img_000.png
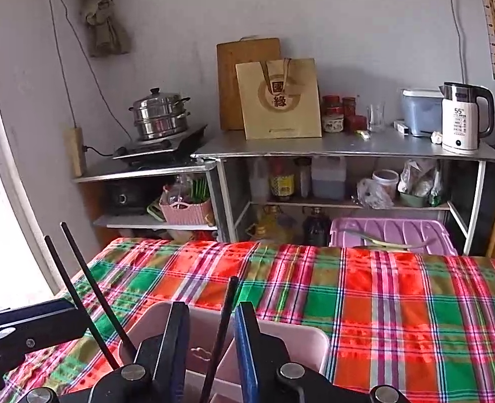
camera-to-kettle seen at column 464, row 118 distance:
83.8 cm
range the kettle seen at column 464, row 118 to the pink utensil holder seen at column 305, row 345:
102.4 cm
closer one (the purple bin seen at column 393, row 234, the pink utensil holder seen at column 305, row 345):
the pink utensil holder
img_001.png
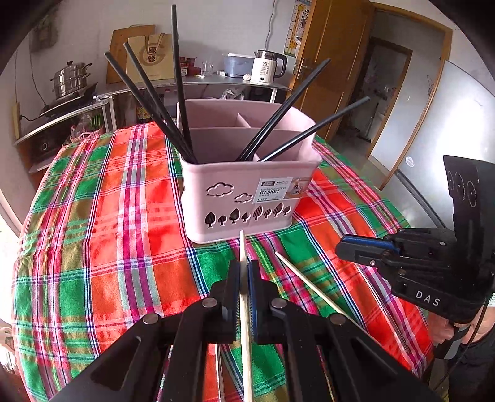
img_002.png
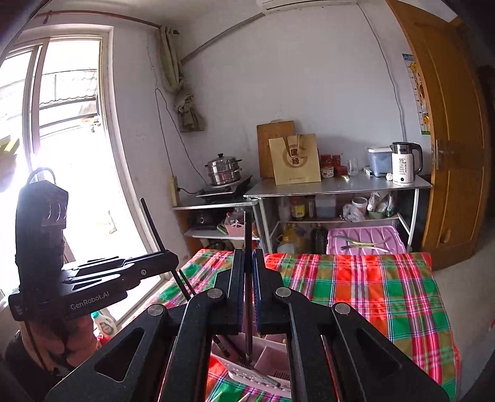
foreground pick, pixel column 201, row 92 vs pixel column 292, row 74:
pixel column 292, row 74
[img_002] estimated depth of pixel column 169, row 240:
146.0 cm
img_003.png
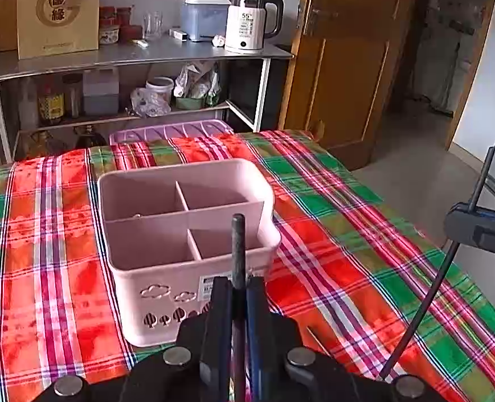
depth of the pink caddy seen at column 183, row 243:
31.5 cm
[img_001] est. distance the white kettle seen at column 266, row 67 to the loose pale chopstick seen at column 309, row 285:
120.6 cm
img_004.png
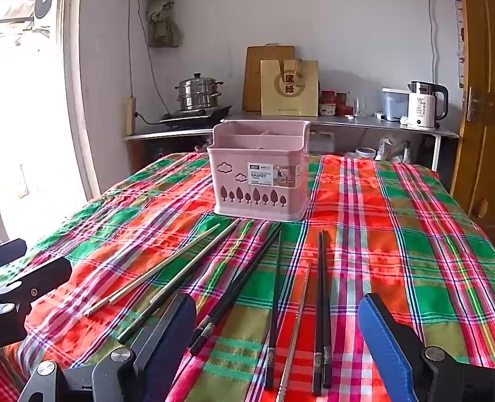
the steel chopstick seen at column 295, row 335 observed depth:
22.7 cm
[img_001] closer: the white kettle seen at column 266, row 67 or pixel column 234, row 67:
the white kettle seen at column 266, row 67
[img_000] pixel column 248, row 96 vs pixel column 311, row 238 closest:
pixel column 248, row 96
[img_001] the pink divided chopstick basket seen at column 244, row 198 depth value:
19.6 cm
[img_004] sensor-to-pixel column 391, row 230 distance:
36.2 cm
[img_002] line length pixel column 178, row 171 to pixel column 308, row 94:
122.3 cm
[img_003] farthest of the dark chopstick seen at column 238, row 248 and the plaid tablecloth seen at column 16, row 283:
the plaid tablecloth
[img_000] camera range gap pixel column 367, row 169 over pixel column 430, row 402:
118.5 cm
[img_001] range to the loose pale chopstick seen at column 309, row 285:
20.7 cm
